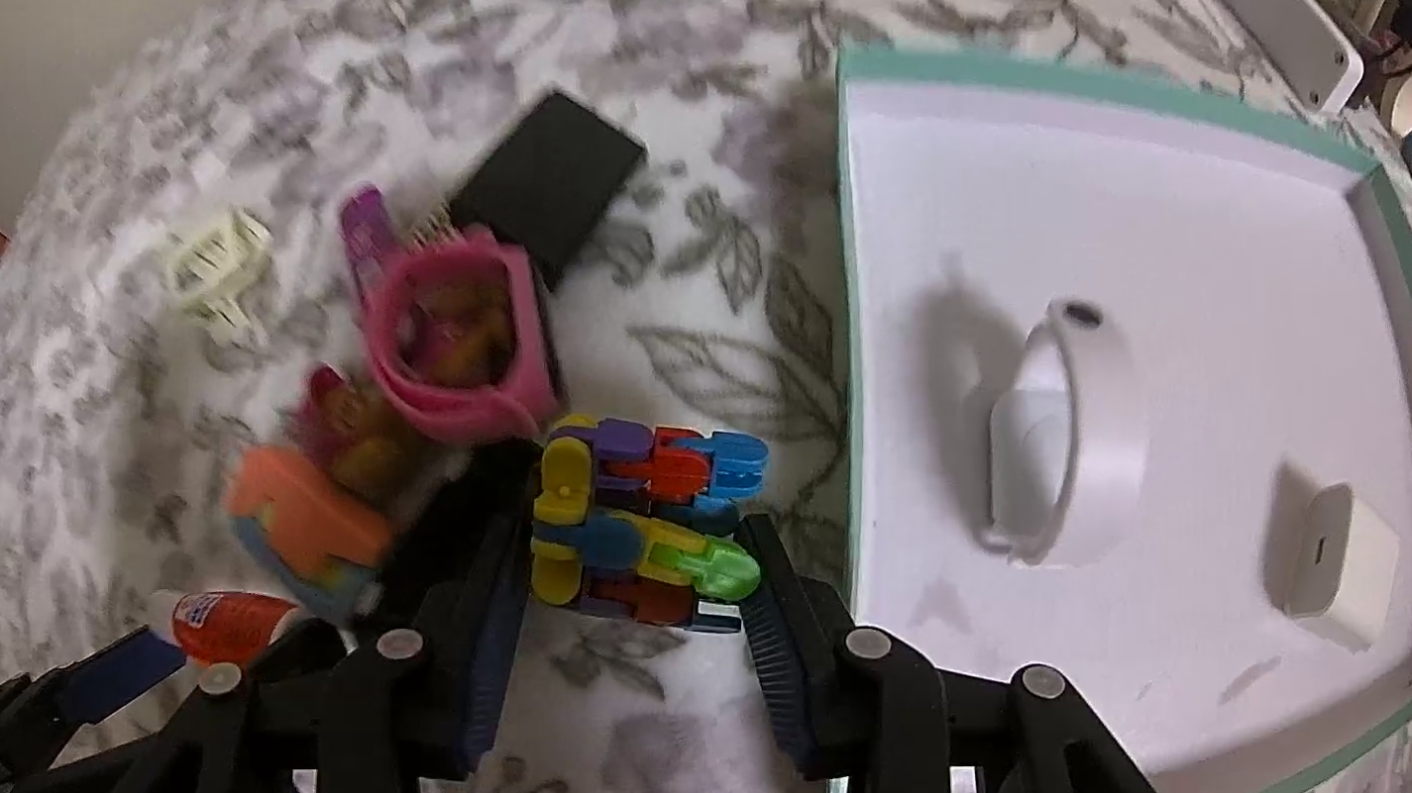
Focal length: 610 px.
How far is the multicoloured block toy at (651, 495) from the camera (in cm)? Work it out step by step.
Real size ≈ 3.6 cm
Edges: (637, 619), (660, 428)
Apparent size = √((660 − 637)² + (619 − 428)²) = 192 px
Depth = focal length × real size ÷ apparent size = 610 × 3.6 ÷ 192 = 11.4 cm
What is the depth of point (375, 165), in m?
0.241
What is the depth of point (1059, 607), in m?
0.122
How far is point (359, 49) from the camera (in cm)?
28.1
